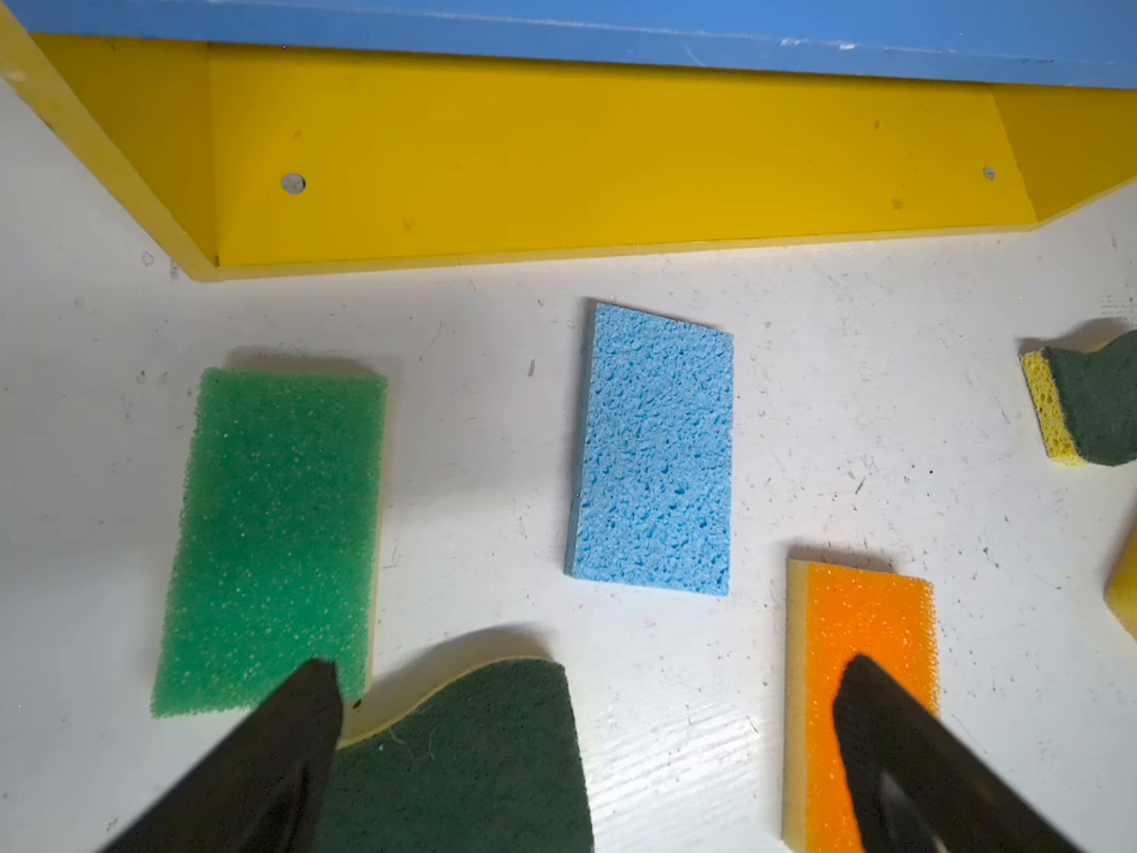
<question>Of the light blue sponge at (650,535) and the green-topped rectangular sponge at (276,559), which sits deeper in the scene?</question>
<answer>the light blue sponge</answer>
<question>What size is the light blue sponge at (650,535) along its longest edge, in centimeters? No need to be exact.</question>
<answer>~12cm</answer>
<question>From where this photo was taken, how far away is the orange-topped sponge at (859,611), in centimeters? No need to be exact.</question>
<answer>~26cm</answer>
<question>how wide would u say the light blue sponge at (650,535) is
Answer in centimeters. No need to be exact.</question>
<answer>~7cm</answer>
